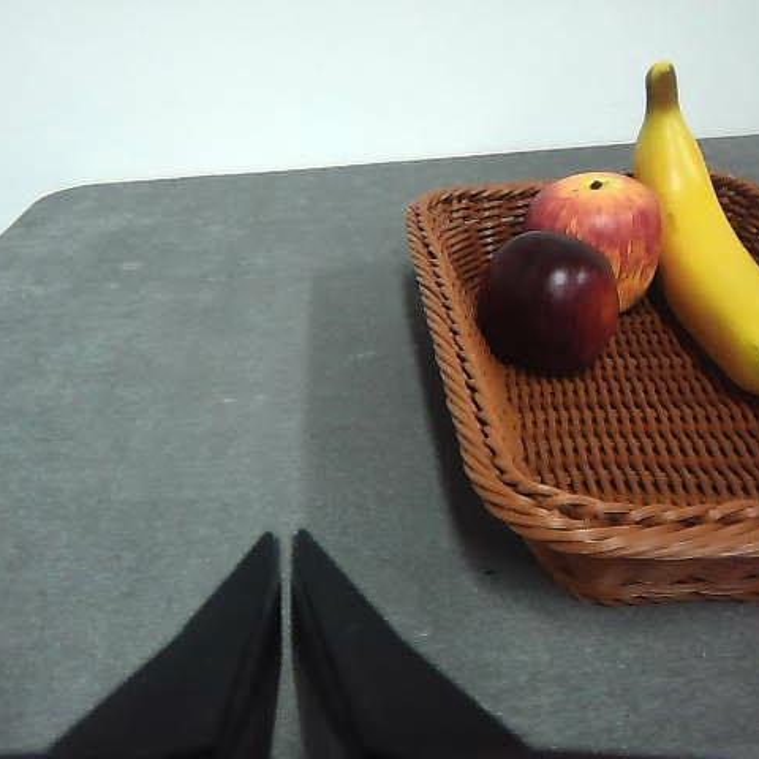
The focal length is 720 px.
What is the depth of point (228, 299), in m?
0.479
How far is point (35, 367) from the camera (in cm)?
42.2
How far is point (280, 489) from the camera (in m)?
0.315
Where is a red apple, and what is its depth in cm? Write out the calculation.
Location: (606, 222)
Edge pixels: (555, 180), (655, 265)
Span in the image = sqrt((655 - 555)^2 + (265 - 180)^2) = 131 px
Actual span ≈ 6.6 cm
Depth = focal length * actual span / span in the image = 720 * 6.6 / 131 = 36.3 cm
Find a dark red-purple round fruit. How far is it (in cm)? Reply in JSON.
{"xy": [547, 302], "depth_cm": 32.3}
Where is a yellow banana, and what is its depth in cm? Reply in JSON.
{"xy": [706, 255], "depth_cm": 35.0}
